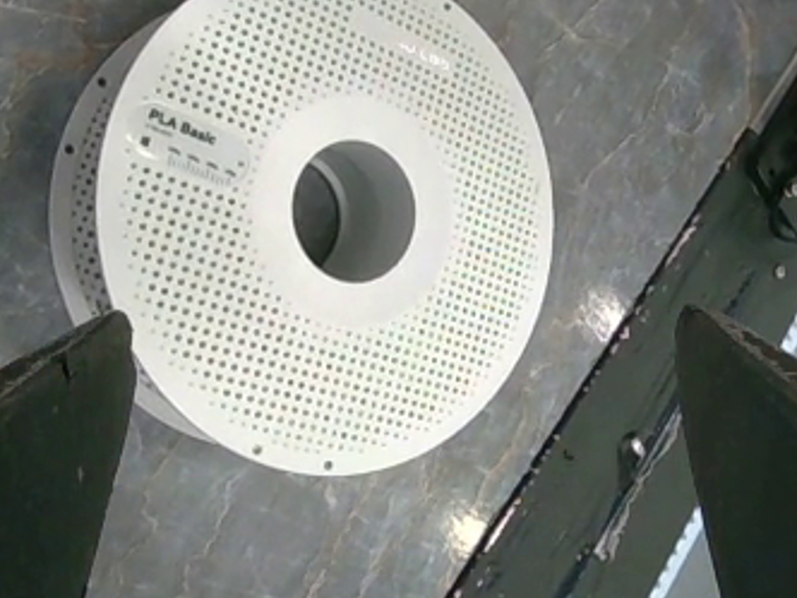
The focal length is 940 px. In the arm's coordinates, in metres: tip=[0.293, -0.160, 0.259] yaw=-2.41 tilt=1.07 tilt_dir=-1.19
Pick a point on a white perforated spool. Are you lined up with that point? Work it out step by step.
White perforated spool: pixel (306, 371)
Spot straight below the gripper: (59, 316)
Offset right in the image ≈ 0.075 m
Offset up in the image ≈ -0.019 m
Image right, in the arm's axes = (cos(yaw), sin(yaw)) = (cos(-2.41), sin(-2.41)) = (-0.744, -0.668)
Image up, in the arm's axes = (-sin(yaw), cos(yaw)) = (0.668, -0.744)
Move = offset right · image right + offset up · image up = 0.075 · (-0.744, -0.668) + (-0.019) · (0.668, -0.744) = (-0.068, -0.036) m
Goal = tip + move = (0.293, -0.160) + (-0.068, -0.036) = (0.225, -0.196) m
Distance to move = √((-0.068)² + (-0.036)²) = 0.077 m
Lined up (within 0.02 m)? 0.077 ≥ 0.02, so no
